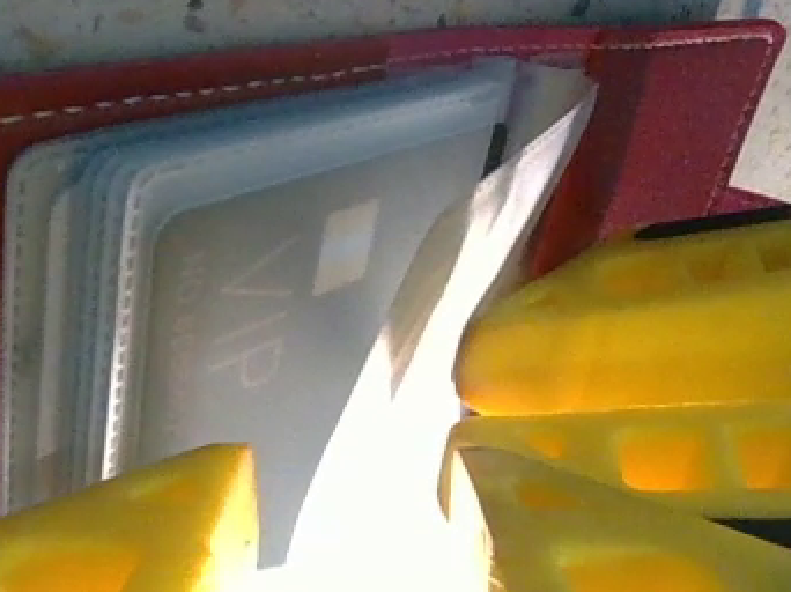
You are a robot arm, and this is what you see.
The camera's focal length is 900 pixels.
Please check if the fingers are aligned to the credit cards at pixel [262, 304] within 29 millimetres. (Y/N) Y
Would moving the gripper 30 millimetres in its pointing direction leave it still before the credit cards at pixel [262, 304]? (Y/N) N
